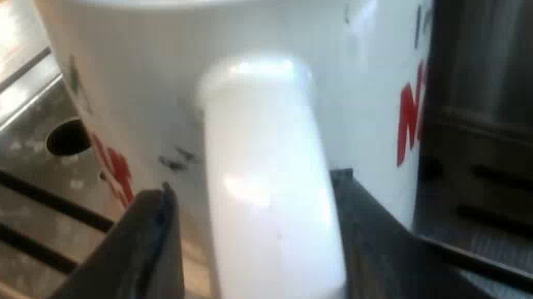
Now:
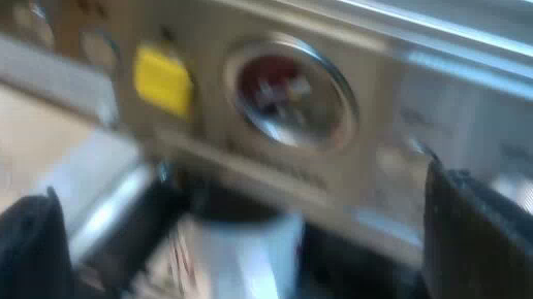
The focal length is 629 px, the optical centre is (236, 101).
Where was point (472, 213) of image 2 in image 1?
on the gripper
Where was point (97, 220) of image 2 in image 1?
[8, 95]
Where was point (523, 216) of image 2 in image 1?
on the gripper
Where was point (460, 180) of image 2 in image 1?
on the gripper
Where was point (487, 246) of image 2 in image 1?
on the gripper
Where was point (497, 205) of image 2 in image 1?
on the gripper
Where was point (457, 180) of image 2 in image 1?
on the gripper
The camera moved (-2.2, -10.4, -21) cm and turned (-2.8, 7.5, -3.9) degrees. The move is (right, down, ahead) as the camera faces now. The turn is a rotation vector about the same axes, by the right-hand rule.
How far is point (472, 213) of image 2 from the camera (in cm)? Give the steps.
In image 1: it moves with the camera, so can't triangulate
Depth by eye ≈ 9.1 cm
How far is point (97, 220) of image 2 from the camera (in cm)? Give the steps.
In image 1: (8, 95)
Lens distortion: small
Corrected for the turn = (8, 95) rotated by (2.8, -7.5, 3.9) degrees = (-89, 44)
Parallax in x = -89 − 97 = -186 px
Pixels from centre = -89 − 236 = -325 px
Depth = (focal length × move right − pixels from centre × move ahead) / parallax = (629 × (-2.2) − (-325) × (-21)) / (-186) = (-1383.8 − 6825) / (-186) = -8208.8 / (-186) = 44.1 cm
